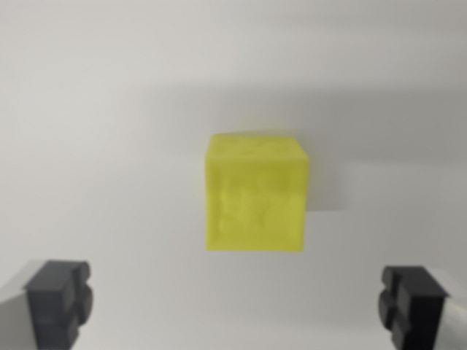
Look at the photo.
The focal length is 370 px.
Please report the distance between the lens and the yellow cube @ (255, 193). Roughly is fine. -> It's about 195 mm away.
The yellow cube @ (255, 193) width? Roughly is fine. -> roughly 53 mm
